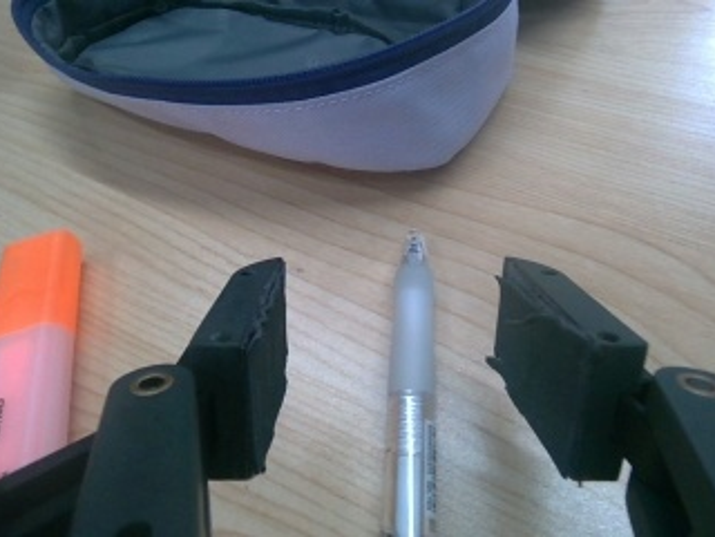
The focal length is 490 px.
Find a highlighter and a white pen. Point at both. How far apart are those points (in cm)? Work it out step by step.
Highlighter: pixel (16, 430), depth ≈ 11.9 cm
White pen: pixel (410, 432), depth ≈ 11.0 cm
Gap across the image ≈ 9.6 cm
Depth gap = 11.9 − 11.0 = 0.9 cm
Distance = √(gap across the image² + depth gap²) = √(9.6² + 0.9²) = 9.6 cm
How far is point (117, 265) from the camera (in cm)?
17.2
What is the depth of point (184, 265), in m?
0.167
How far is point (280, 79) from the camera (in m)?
0.138
